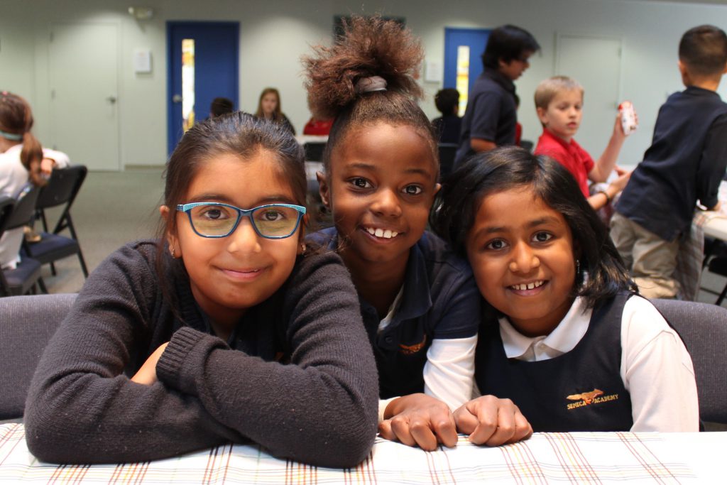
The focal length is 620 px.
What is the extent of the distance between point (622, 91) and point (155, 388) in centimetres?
1056

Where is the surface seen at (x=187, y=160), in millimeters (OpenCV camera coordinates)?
(-288, -135, 1019)

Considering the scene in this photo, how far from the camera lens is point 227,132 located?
103cm

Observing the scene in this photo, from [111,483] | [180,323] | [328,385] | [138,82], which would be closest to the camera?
[111,483]

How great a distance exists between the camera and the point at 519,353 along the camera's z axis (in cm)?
122

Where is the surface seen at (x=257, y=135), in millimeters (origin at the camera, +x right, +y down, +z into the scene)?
(-176, -178, 1033)

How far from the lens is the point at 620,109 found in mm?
2898

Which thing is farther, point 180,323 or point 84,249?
point 84,249

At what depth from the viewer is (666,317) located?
1.25 meters

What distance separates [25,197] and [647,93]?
9.73 meters

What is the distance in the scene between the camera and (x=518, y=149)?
131 centimetres

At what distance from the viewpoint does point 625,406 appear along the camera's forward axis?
117 cm

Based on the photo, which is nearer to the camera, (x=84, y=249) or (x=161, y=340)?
(x=161, y=340)

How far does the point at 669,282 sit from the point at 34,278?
282 cm

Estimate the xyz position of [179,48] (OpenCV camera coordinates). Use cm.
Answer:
(-284, -300, 963)

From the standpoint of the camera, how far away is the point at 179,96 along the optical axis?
9734 mm

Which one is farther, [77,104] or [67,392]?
[77,104]

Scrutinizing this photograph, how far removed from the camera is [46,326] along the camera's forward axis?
119 centimetres

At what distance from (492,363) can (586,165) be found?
6.91 ft

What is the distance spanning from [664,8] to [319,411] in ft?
36.4

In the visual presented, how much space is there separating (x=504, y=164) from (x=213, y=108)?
1221 mm

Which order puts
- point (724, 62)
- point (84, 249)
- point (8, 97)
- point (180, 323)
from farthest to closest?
1. point (84, 249)
2. point (8, 97)
3. point (724, 62)
4. point (180, 323)

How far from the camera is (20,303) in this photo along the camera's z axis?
1190mm
